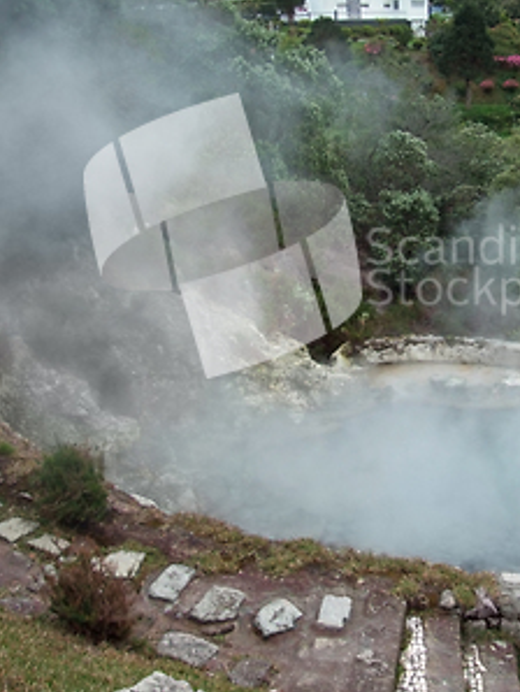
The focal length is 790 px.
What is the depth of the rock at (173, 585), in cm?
550.0
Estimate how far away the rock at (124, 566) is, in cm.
566.4
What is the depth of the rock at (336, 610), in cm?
540.0
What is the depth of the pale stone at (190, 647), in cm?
489.1
